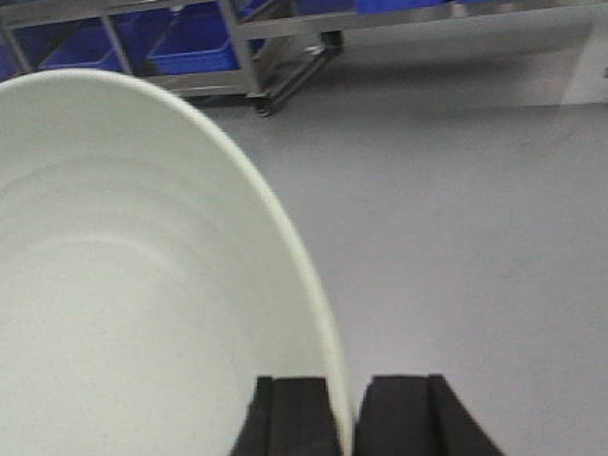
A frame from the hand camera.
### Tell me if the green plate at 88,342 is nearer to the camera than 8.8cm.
No

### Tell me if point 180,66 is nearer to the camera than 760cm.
Yes

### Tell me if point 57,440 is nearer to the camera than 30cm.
Yes

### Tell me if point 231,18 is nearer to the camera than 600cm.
Yes

